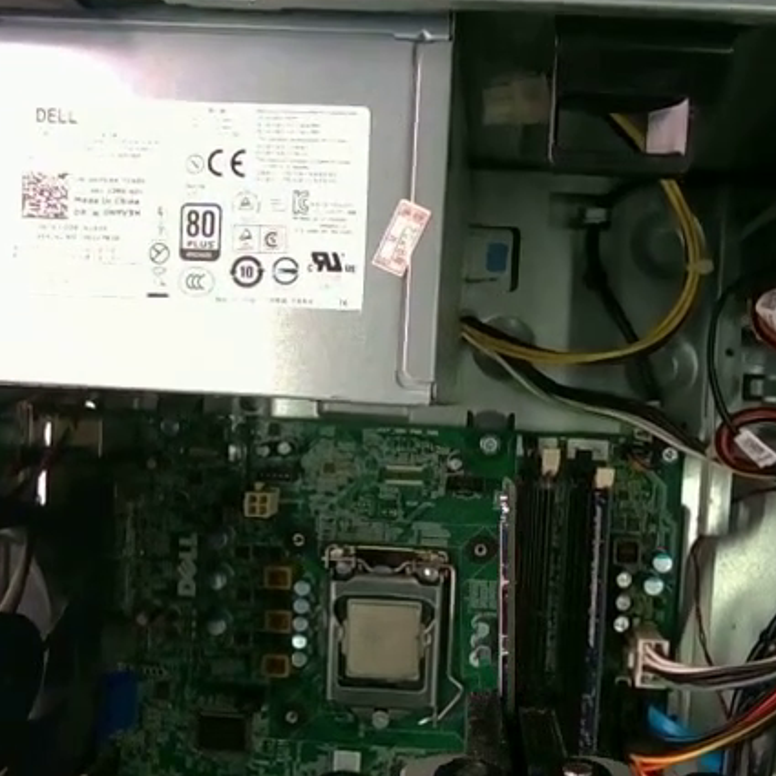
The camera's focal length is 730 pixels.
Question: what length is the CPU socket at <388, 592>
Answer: Approximately 66mm.

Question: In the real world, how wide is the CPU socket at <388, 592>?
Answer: About 45mm.

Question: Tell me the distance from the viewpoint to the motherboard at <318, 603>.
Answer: 298mm.

